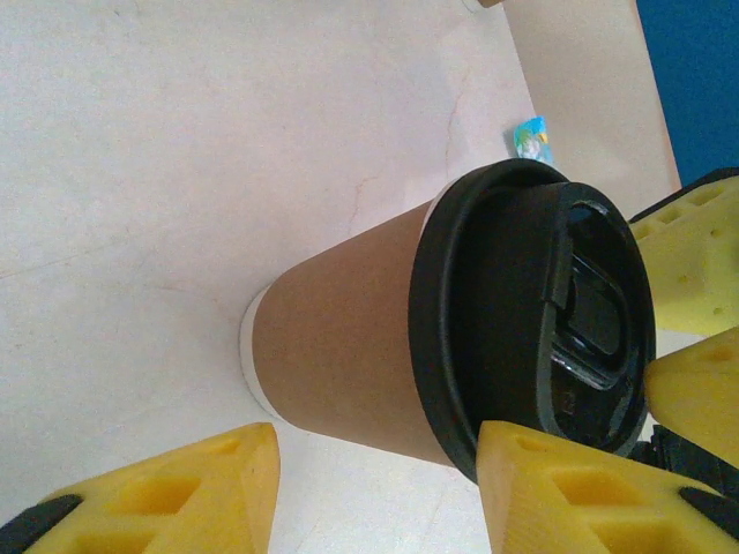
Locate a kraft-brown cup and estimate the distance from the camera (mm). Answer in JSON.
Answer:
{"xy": [346, 346], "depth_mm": 120}

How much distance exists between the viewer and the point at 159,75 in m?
0.16

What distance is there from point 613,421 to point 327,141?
17.5 cm

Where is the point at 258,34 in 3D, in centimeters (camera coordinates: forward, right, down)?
(20.3, -5.1, -10.9)

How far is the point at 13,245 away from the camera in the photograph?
0.385 ft

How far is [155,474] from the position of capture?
0.232 feet

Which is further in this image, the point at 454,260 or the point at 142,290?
the point at 142,290

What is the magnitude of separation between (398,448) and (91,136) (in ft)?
0.42

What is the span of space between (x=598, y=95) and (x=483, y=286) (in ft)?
1.94

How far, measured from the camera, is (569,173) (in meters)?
0.62

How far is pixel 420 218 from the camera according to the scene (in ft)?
0.38

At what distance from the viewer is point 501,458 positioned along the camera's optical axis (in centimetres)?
7.8

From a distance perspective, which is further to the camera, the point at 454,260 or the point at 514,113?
the point at 514,113

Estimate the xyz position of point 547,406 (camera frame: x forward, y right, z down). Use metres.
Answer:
(0.090, 0.036, 0.026)

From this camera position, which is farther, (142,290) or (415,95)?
(415,95)

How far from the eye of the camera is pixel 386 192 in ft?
0.86

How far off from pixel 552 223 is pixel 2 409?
0.14 m

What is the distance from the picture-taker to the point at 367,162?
25.2cm
